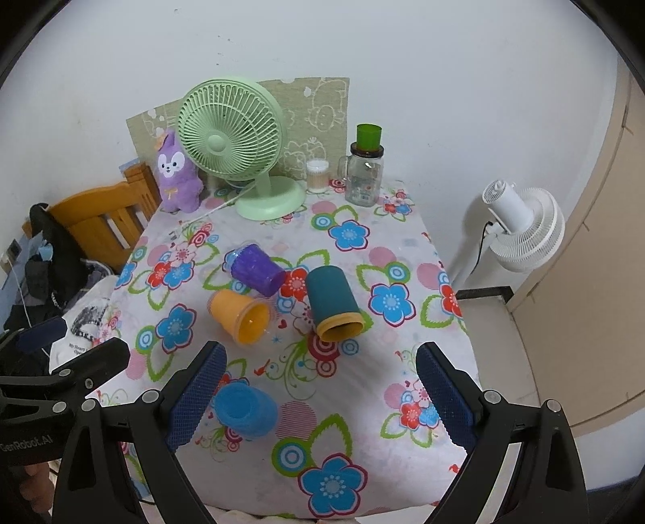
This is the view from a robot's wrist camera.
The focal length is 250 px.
Question: In pixel coordinates where y counts downward from the top row, which of the blue cup located at (242, 408) or the purple cup located at (252, 266) has the larger y value?
Answer: The blue cup

Question: If the camera focused exactly on the small jar located at (317, 168), would the orange cup located at (238, 317) be blurred because it lies in front of the focus or behind the focus?
Answer: In front of the focus

Question: If the purple plush toy located at (180, 184) is struck on the side facing away from the small jar located at (317, 168), which way does it get knocked from the camera's view, right or left?
Answer: Right

